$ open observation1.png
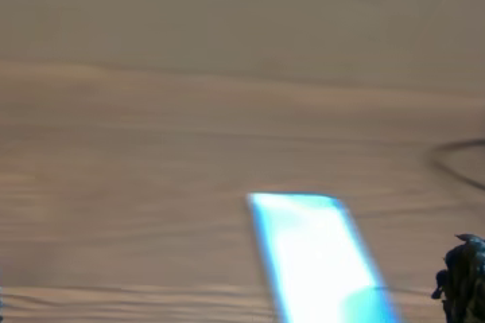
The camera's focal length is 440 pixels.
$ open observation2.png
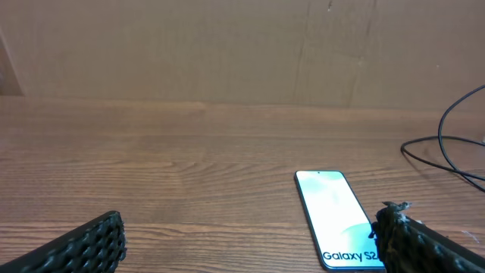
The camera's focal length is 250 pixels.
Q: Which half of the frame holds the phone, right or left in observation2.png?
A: Right
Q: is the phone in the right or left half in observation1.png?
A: Right
